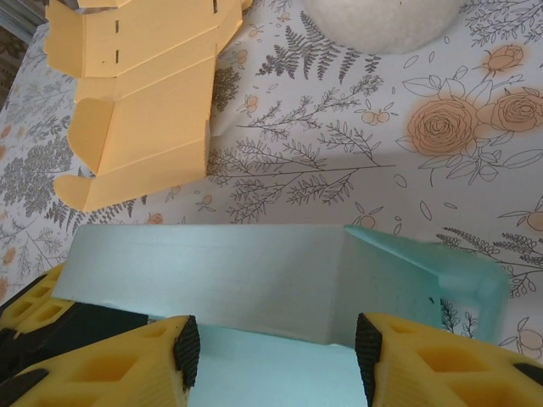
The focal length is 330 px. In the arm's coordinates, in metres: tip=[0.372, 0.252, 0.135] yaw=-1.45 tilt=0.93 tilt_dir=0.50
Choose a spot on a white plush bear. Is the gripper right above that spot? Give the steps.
White plush bear: pixel (368, 25)
Spot straight below the gripper: (293, 330)
Error right in the image ≈ 0.033 m
Error up in the image ≈ 0.173 m
Image right, in the arm's axes = (cos(yaw), sin(yaw)) = (cos(-1.45), sin(-1.45)) = (0.121, -0.993)
Image up, in the arm's axes = (-sin(yaw), cos(yaw)) = (0.993, 0.121)
Move = error right · image right + error up · image up = 0.033 · (0.121, -0.993) + 0.173 · (0.993, 0.121) = (0.176, -0.012) m
Target = tip + move = (0.372, 0.252) + (0.176, -0.012) = (0.548, 0.240) m
Distance to move = √(0.176² + (-0.012)²) = 0.176 m
Lined up (within 0.02 m)? 0.176 ≥ 0.02, so no
